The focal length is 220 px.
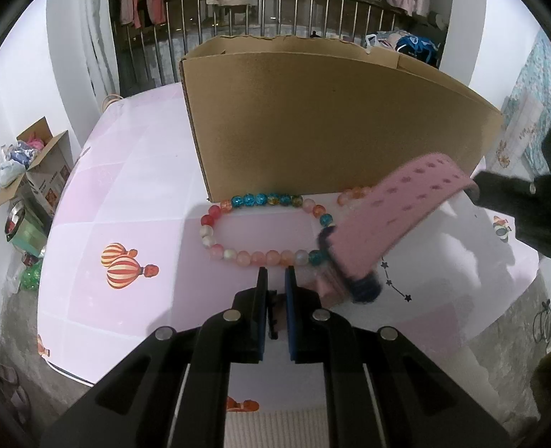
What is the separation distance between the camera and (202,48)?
12.6 cm

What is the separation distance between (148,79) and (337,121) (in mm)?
2443

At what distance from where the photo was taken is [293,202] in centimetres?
17.3

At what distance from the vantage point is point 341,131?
0.446ft

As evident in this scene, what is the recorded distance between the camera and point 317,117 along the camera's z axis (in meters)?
0.126

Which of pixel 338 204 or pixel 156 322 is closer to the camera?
pixel 156 322

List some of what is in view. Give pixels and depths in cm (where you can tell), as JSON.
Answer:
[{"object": "cardboard box", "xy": [322, 129], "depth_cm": 13.3}, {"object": "orange bead bracelet", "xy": [354, 195]}, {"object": "multicoloured bead bracelet", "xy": [264, 230]}, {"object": "pink perforated watch", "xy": [386, 221]}, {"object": "table", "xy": [132, 193], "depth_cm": 18.3}, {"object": "thin star chain", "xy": [389, 282]}]

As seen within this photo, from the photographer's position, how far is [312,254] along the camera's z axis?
0.143 metres

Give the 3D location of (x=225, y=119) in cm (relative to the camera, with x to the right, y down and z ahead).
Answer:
(-3.0, -6.3, 11.9)

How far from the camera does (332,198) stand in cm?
18.1

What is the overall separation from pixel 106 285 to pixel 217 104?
0.150 metres

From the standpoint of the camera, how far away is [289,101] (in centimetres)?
11.5

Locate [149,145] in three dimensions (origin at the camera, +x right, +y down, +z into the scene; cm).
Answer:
(-16.2, -10.0, 23.5)

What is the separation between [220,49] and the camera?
205mm

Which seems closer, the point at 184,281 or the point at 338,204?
the point at 184,281

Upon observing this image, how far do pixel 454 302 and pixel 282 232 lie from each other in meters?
0.150

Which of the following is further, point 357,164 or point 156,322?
point 357,164

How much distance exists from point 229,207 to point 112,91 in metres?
1.344
